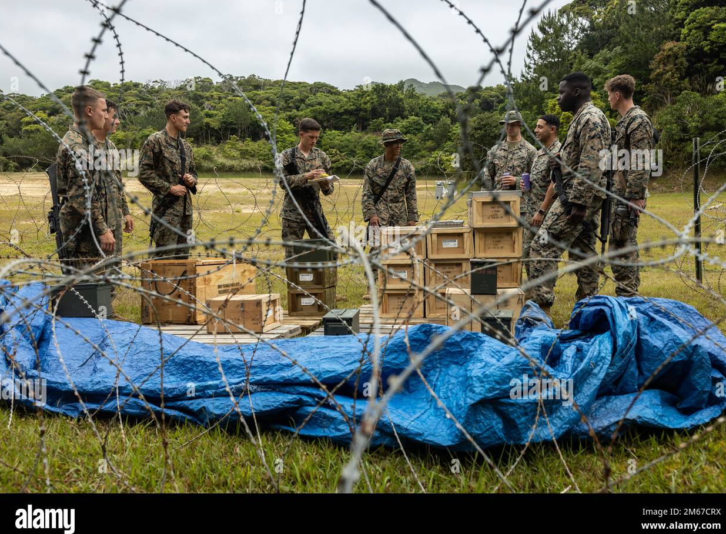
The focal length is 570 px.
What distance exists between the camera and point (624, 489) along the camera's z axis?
251 cm

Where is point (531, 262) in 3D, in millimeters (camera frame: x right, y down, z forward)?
(1810, -47, 6066)

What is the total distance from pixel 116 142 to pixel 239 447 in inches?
1635

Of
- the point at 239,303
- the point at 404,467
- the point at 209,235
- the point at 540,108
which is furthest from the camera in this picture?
the point at 540,108

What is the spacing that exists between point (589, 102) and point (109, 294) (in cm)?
524

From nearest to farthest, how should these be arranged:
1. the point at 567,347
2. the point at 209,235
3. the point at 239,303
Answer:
the point at 567,347, the point at 239,303, the point at 209,235

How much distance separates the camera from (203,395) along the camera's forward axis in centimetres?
337

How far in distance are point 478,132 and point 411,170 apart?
92.1 ft

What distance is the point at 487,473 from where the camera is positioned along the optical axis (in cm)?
270

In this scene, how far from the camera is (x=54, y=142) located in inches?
1353

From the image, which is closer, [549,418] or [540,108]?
[549,418]

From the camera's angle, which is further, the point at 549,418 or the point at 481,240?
the point at 481,240

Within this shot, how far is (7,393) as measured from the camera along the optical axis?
3.55m

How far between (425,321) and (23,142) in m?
43.5

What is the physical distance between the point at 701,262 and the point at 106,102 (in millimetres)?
6975

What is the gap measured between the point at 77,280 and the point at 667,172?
32.2m

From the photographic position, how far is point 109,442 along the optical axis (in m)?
3.12

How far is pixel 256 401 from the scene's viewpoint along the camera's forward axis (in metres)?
3.20

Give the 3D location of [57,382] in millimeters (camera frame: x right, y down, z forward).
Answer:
(-1915, 725, 3581)

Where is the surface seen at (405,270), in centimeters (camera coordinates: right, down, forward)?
(48, 4, 638)

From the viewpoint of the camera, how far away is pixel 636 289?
5.61 meters

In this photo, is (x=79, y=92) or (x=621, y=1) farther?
(x=621, y=1)

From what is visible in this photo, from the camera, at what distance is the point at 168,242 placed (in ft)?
22.0
